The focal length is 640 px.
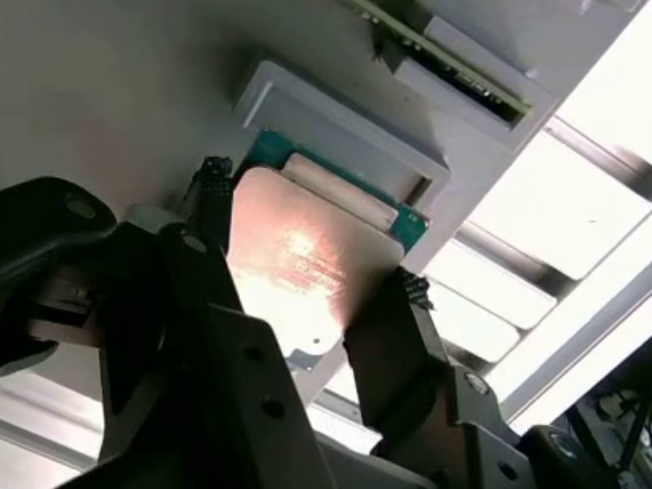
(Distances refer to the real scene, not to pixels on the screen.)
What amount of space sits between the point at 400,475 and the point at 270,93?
3.99 inches

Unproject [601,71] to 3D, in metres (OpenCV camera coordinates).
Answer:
(0.072, -0.045, 0.180)

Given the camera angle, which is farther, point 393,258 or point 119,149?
point 119,149

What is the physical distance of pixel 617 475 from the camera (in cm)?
95.1

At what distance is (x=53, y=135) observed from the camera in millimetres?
171

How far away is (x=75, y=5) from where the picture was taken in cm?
15.6

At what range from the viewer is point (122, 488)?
6.5 cm

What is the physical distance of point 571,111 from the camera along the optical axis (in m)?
0.185

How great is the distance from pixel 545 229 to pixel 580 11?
6.4 cm

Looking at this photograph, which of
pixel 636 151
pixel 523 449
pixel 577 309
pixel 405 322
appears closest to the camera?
pixel 523 449

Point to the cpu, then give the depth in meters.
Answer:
(307, 282), 0.150 meters

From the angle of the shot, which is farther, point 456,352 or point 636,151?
point 456,352

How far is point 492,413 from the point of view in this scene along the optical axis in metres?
0.113

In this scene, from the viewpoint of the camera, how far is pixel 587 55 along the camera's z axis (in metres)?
0.170

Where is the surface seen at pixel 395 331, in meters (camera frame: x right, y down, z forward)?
(0.015, 0.019, 0.141)

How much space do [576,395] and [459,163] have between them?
0.108 m

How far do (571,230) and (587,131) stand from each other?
0.101 feet

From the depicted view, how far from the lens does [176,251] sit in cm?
10.4
